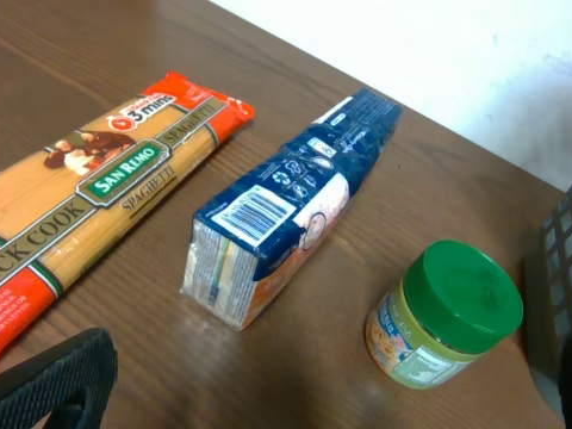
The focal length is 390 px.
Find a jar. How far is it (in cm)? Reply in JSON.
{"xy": [440, 319], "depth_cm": 21.5}
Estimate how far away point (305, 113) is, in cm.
47.4
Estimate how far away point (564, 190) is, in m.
0.56
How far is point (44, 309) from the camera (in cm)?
21.1
